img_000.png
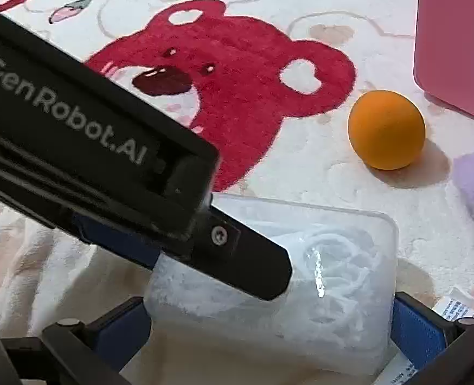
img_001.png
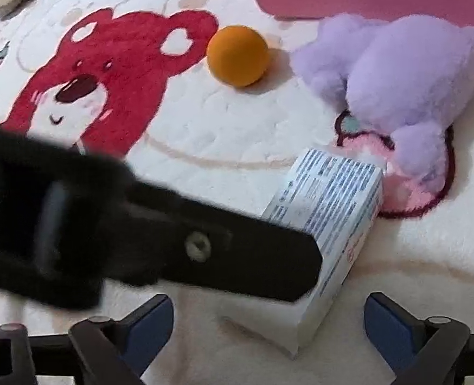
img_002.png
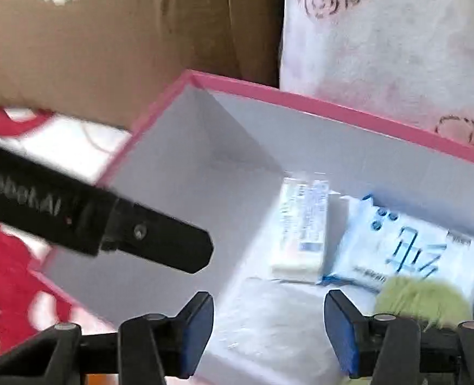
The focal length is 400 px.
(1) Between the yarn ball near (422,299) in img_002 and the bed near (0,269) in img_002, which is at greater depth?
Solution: Probably the bed.
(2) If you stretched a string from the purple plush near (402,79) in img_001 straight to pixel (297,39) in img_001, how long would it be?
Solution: Roughly 113 millimetres.
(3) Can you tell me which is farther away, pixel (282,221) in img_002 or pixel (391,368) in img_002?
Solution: Pixel (282,221) in img_002, it's more distant.
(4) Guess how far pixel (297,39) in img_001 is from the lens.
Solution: The camera is 259 millimetres from pixel (297,39) in img_001.
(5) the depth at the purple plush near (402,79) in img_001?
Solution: Roughly 165 millimetres.
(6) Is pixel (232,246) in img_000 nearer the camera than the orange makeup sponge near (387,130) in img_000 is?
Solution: yes
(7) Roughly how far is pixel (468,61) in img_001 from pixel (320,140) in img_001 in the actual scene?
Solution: Roughly 85 millimetres in a straight line.
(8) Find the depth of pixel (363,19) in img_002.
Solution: Roughly 230 millimetres from the viewpoint.
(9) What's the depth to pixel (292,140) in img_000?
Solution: 224 millimetres.
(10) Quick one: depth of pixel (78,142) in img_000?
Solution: Roughly 68 millimetres from the viewpoint.
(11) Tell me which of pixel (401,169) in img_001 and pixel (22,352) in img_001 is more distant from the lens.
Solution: Pixel (401,169) in img_001 is the more distant one.
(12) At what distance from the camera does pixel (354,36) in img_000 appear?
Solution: Roughly 288 millimetres from the viewpoint.
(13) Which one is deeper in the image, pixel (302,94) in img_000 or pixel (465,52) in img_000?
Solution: The farther one is pixel (302,94) in img_000.
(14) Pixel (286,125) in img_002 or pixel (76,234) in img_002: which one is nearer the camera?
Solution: Pixel (76,234) in img_002 sits closer.
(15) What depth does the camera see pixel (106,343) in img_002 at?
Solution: 89 millimetres or so.
